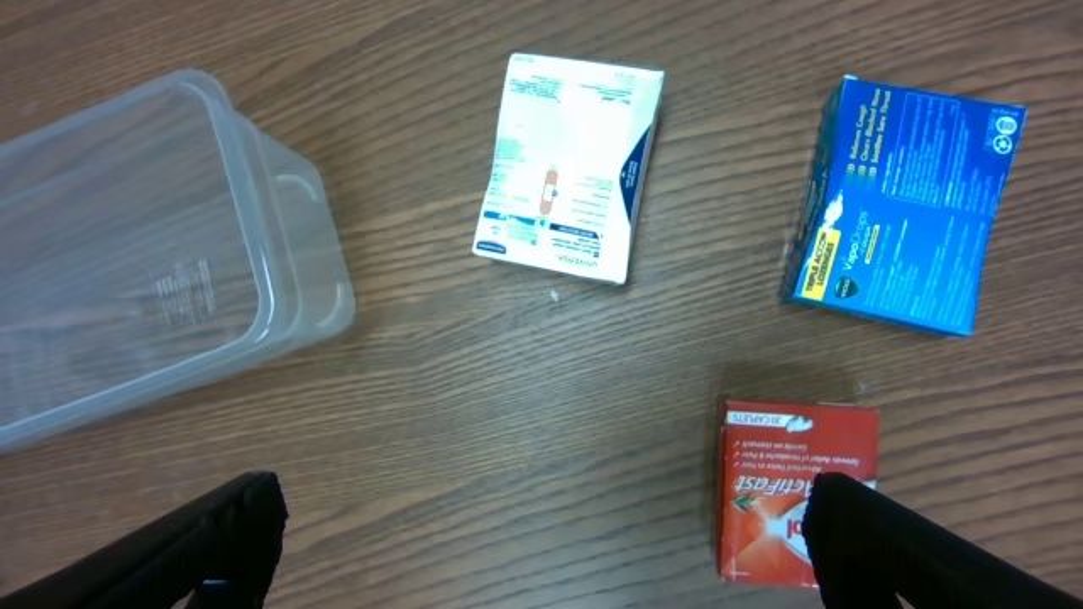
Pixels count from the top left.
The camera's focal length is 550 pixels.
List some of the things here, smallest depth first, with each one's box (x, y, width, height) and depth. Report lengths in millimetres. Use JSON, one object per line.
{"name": "blue medicine box", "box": [783, 76, 244, 261], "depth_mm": 259}
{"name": "red medicine box", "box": [719, 399, 159, 188], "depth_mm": 263}
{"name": "white bandage box", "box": [474, 54, 189, 230], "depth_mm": 281}
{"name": "clear plastic container", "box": [0, 71, 354, 379], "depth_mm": 360}

